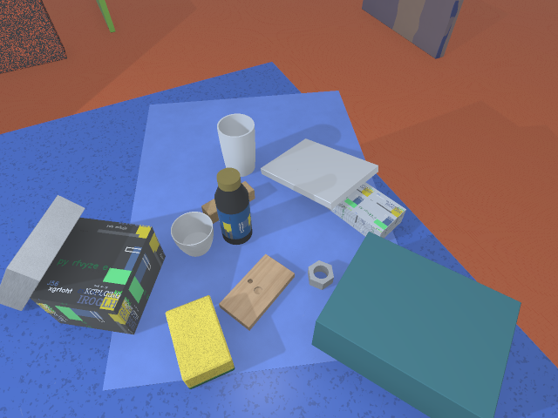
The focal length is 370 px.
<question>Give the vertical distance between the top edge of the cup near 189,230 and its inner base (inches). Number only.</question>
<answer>1.5</answer>
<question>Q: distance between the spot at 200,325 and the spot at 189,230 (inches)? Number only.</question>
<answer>6.4</answer>
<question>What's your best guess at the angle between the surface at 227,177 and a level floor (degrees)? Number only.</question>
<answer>0</answer>
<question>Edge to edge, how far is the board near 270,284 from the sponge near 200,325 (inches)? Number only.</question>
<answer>0.3</answer>
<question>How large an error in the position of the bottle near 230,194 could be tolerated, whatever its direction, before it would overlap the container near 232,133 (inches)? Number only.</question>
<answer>3.5</answer>
